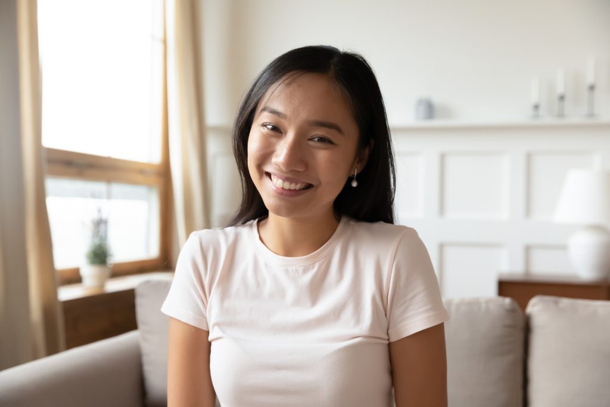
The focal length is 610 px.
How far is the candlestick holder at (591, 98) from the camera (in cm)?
364.3
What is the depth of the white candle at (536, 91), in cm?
365.8
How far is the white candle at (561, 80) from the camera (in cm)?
363.1
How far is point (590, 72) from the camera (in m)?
3.559
